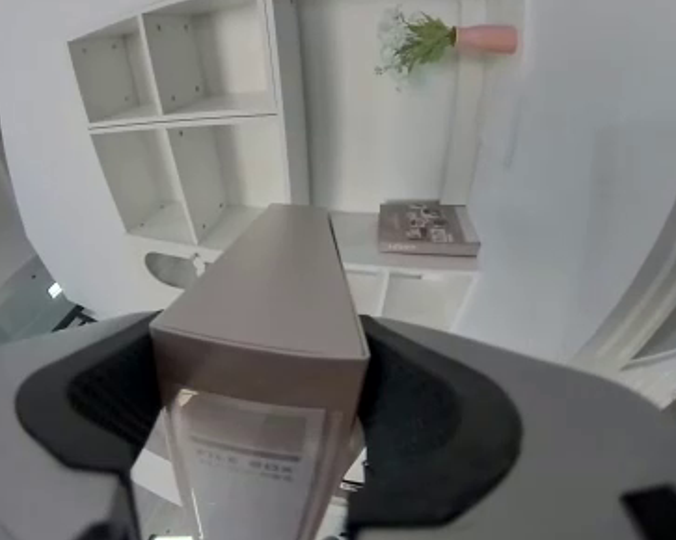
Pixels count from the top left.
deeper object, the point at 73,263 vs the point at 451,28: point at 73,263
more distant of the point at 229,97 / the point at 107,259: point at 107,259
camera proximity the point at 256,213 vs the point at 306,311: point at 306,311
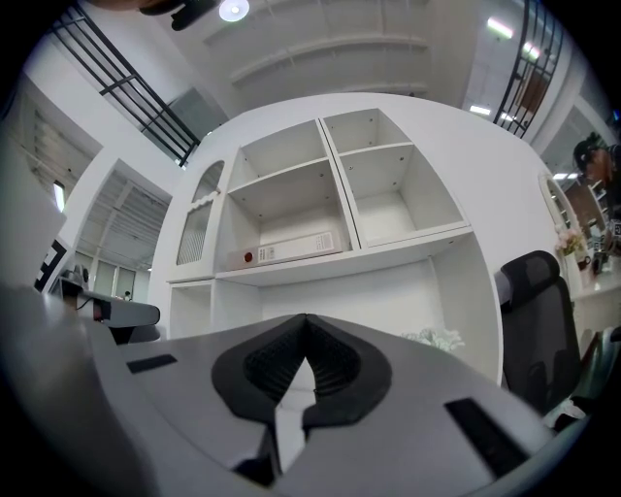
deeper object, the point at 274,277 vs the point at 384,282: point at 384,282
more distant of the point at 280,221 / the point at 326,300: point at 280,221
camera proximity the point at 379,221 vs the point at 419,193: point at 419,193
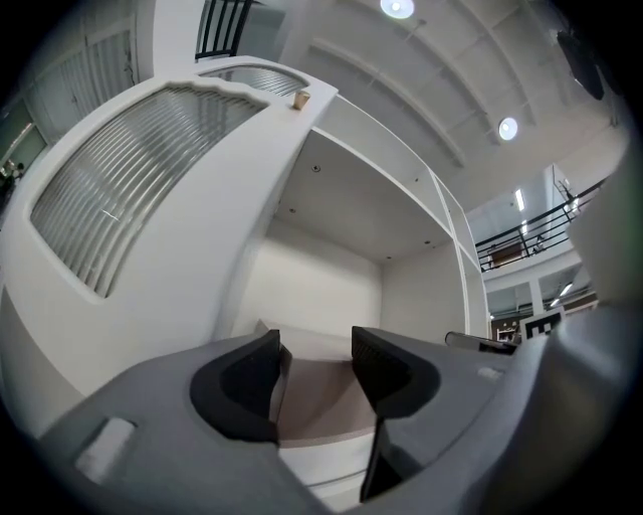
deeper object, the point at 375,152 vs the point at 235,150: point at 375,152
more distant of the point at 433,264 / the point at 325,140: point at 433,264
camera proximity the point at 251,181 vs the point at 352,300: point at 251,181
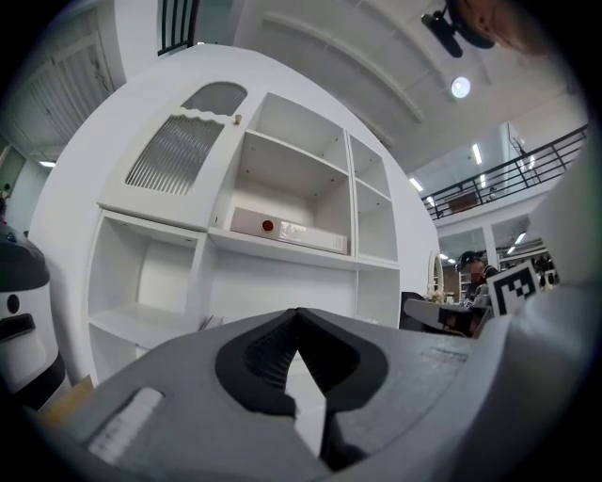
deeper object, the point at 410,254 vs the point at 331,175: point at 410,254
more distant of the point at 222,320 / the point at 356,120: point at 356,120
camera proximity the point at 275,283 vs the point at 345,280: point at 275,283
